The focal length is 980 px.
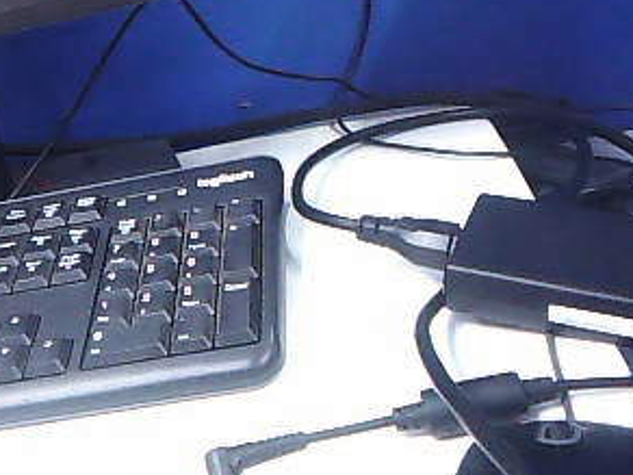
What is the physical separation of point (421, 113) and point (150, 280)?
24.6cm

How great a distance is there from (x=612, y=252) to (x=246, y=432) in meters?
0.161

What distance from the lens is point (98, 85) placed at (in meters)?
0.640

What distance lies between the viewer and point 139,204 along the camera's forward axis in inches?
19.86

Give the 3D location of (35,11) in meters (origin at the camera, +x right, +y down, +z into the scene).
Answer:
(-0.135, -0.108, 0.456)

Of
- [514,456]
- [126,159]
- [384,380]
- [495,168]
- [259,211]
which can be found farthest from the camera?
[126,159]

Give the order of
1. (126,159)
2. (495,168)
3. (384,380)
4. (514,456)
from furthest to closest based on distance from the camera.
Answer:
(126,159)
(495,168)
(384,380)
(514,456)

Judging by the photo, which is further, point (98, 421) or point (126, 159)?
point (126, 159)

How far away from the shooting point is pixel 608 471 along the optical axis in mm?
298

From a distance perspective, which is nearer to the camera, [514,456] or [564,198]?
[514,456]

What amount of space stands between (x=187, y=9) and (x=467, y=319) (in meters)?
0.300

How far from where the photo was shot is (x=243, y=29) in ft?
2.050

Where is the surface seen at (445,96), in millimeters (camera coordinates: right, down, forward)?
(83, -90, 636)

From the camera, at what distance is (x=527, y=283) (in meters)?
0.396

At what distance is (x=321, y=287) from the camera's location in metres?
0.464

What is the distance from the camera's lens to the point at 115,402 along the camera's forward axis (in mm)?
409

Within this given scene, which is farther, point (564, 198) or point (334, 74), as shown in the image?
point (334, 74)

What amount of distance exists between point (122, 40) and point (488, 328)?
330 millimetres

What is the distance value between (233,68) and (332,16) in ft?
0.242

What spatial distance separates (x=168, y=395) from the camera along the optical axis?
408 mm

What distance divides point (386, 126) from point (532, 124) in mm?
89

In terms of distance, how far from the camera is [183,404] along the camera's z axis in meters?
0.409

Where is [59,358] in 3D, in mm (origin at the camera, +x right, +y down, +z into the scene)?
(-109, 52, 420)
